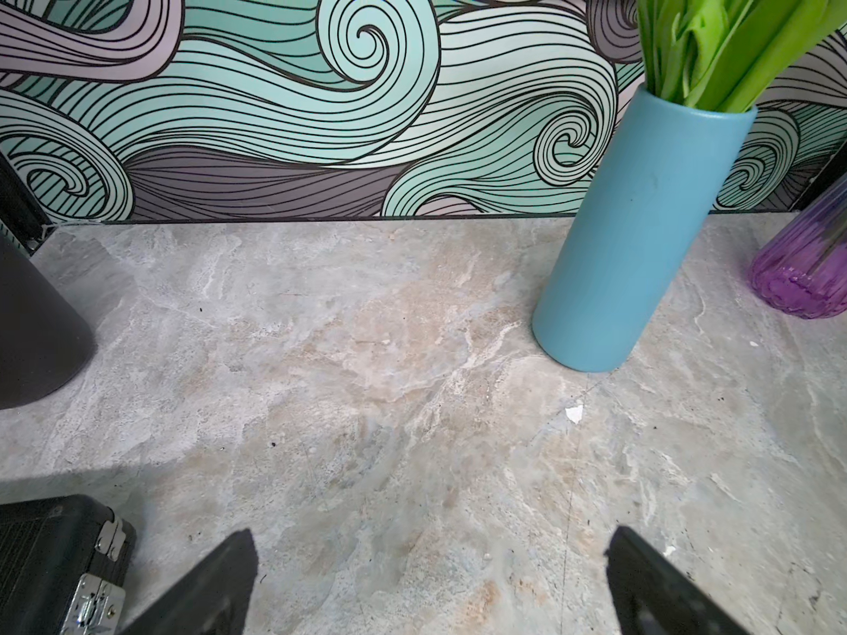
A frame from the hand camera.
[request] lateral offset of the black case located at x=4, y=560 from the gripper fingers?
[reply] 21.1 cm left
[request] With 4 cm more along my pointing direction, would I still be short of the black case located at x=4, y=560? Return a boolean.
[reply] true
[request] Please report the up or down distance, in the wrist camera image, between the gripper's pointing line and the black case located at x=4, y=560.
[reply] 8.7 cm down
